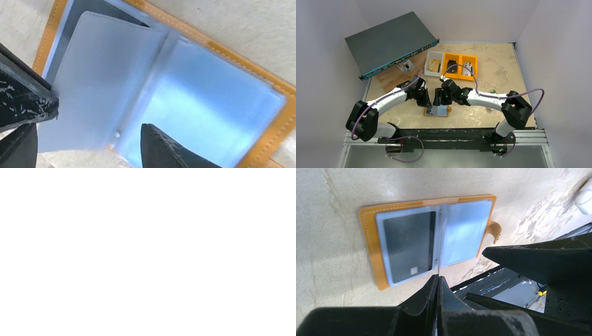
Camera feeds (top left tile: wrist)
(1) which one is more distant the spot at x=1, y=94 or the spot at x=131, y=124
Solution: It would be the spot at x=131, y=124.
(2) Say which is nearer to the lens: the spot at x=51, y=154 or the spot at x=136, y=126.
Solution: It's the spot at x=136, y=126.
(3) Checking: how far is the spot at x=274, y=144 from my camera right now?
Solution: Somewhere near 189 mm.
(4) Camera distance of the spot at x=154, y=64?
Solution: The spot at x=154, y=64 sits about 201 mm away.
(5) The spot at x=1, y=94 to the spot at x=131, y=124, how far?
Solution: About 96 mm.
